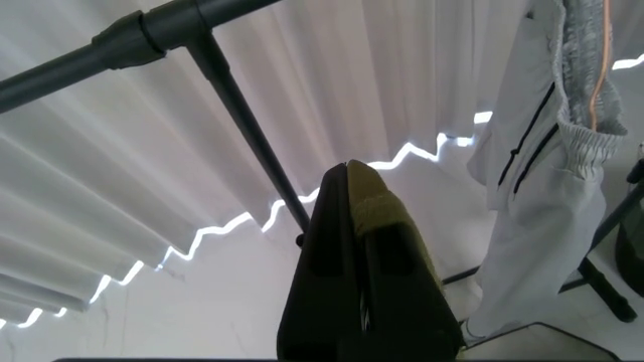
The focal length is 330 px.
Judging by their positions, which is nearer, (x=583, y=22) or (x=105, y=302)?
(x=583, y=22)

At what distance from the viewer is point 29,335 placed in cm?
147.0

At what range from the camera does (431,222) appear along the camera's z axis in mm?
1287

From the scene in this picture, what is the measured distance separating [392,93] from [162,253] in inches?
48.48

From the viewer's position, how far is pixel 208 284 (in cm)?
140.3

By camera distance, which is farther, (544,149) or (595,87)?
(544,149)

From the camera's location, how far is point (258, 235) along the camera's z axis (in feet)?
4.81

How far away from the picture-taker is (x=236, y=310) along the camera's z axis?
1.32 metres

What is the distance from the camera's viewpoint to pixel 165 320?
4.475 ft

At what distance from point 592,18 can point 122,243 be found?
1.56 m

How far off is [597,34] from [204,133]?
3.401 feet

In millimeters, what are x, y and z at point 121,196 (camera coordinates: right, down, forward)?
(-728, 52, 1191)

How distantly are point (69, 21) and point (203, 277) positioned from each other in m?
1.04

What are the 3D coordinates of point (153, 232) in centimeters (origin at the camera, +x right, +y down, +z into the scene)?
(-69.4, 21.0, 135.9)

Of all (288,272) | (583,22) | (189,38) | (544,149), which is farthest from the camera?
(288,272)

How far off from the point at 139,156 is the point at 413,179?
41.45 inches

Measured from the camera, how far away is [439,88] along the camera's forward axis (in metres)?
1.26

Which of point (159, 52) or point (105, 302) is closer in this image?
point (159, 52)

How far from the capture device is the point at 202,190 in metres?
1.33

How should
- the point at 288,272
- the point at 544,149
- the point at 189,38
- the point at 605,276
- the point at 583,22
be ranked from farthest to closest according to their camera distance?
1. the point at 288,272
2. the point at 605,276
3. the point at 544,149
4. the point at 583,22
5. the point at 189,38

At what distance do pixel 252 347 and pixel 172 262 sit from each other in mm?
555

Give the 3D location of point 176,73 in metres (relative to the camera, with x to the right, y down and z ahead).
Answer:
(-0.424, -0.322, 0.964)

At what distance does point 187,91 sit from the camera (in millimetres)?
1018
